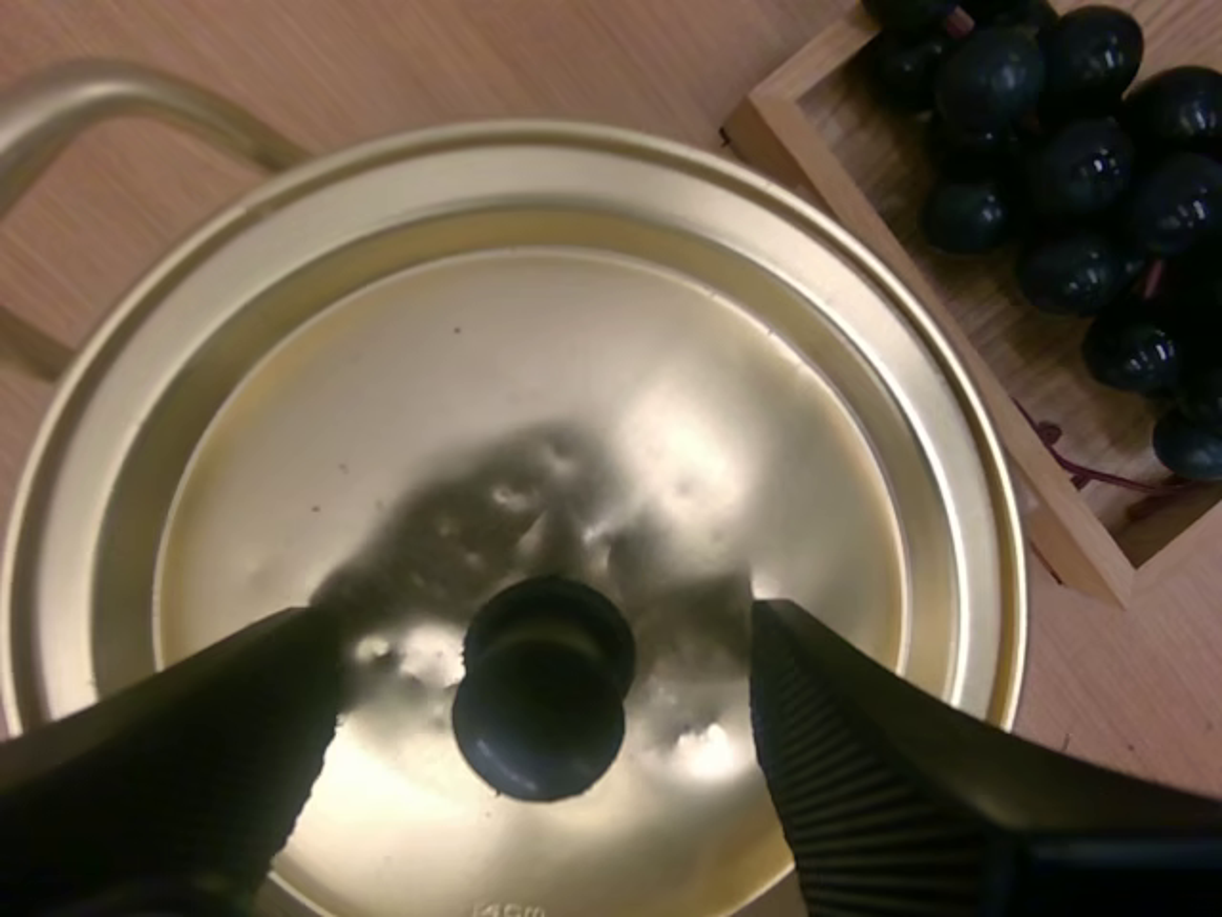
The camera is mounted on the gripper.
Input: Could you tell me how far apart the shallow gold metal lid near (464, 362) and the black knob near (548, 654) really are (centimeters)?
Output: 5.0 cm
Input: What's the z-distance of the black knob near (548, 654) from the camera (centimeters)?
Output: 10.0 cm
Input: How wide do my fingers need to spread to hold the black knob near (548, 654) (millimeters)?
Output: 21 mm
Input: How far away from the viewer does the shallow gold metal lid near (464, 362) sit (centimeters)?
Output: 12.2 cm
